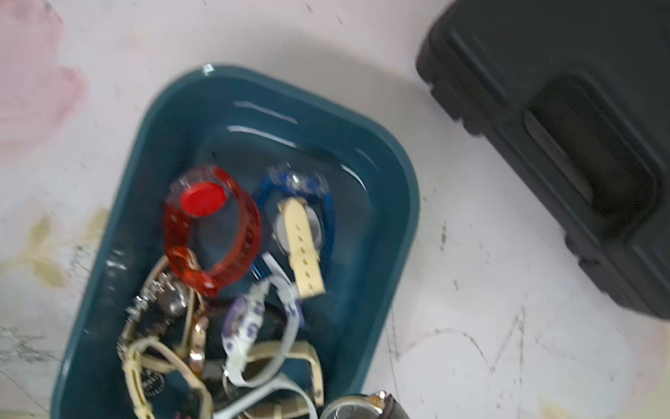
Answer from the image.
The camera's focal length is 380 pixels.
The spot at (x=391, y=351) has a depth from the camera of 11.0 inches.
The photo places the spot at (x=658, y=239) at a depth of 9.0 inches.
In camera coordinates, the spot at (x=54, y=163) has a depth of 10.5 inches.
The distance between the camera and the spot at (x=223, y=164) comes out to 10.8 inches.
